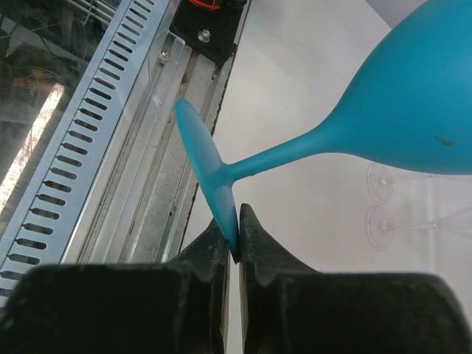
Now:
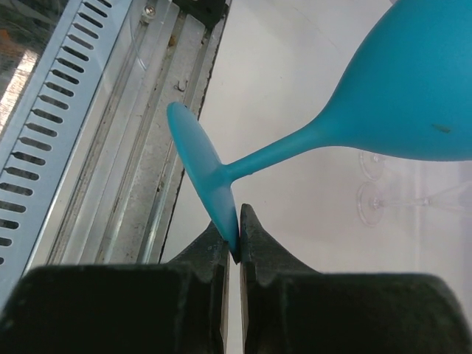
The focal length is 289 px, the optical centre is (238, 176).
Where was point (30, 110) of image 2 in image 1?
[60, 144]
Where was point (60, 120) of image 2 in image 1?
[85, 152]
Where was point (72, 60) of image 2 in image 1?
[97, 99]
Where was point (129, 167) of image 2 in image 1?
[144, 193]
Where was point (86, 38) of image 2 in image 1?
[110, 80]
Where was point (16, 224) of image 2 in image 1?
[44, 245]
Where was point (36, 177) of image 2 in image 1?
[63, 203]
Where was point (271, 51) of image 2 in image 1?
[277, 84]
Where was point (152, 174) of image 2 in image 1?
[165, 199]
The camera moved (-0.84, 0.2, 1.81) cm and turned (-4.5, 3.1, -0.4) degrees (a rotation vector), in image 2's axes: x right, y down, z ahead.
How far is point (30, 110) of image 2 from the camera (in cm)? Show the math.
Match in image 1: (60, 144)
Lens distortion: small
Corrected for the turn = (60, 144) rotated by (4.5, -3.1, 0.4) degrees = (36, 118)
Shift in y = 118 - 110 = 8 px, too small to triangulate
Depth ≈ 19.8 cm
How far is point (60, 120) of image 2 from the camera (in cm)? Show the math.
Match in image 1: (85, 152)
Lens distortion: small
Corrected for the turn = (85, 152) rotated by (4.5, -3.1, 0.4) degrees = (63, 127)
Shift in y = 127 - 120 = 7 px, too small to triangulate
Depth ≈ 20.8 cm
